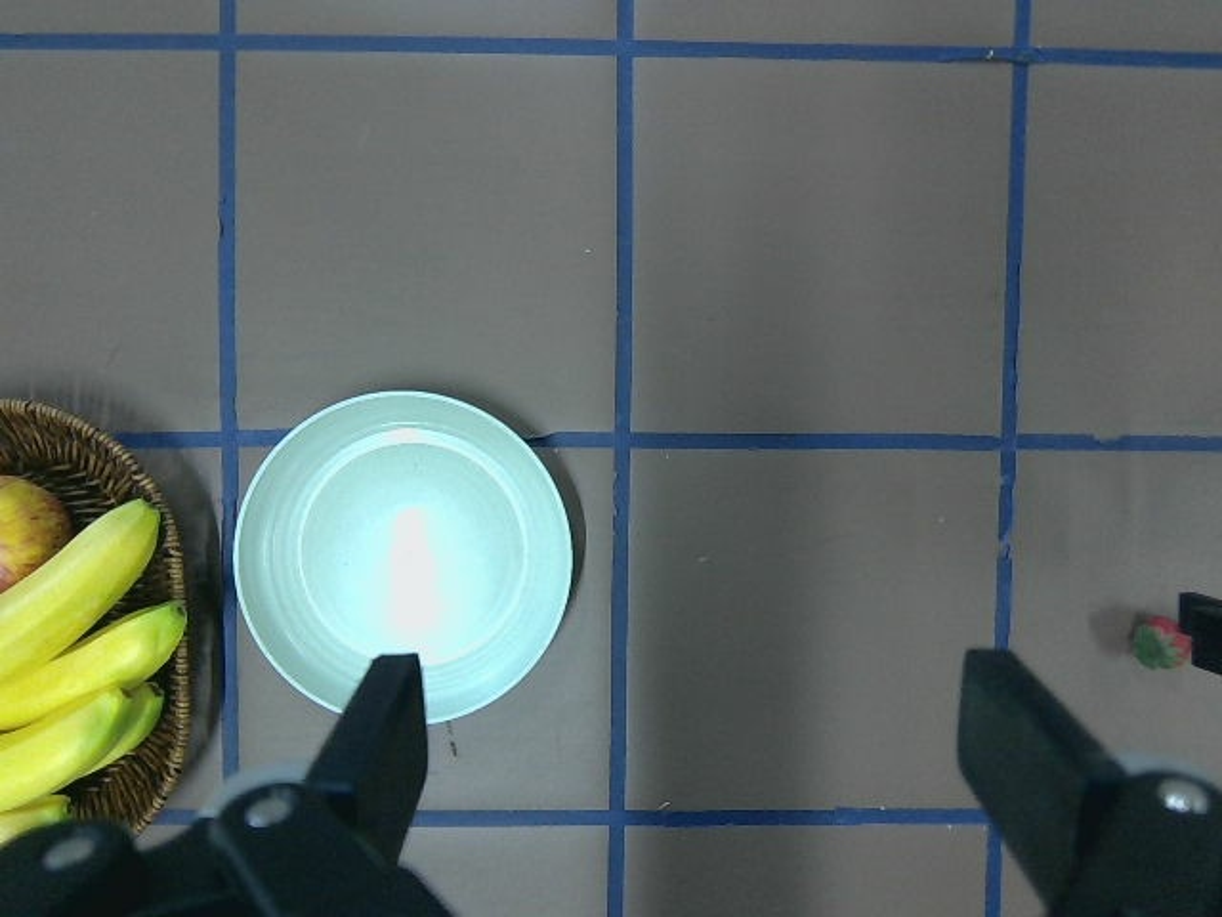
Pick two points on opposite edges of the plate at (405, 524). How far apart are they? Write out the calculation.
Physical span ~ 19.4 cm
Edges: (235, 534), (569, 573)
Apparent span = sqrt((569 - 235)**2 + (573 - 534)**2) = 336 px
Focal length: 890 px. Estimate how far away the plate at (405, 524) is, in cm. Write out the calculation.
Depth = focal length * physical span / apparent span = 890 * 19.4 / 336 = 51.4 cm
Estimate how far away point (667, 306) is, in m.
0.537
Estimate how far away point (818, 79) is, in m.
0.531
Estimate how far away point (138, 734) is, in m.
0.482
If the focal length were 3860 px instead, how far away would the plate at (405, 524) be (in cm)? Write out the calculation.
Depth = focal length * physical span / apparent span = 3860 * 19.4 / 336 = 222.9 cm
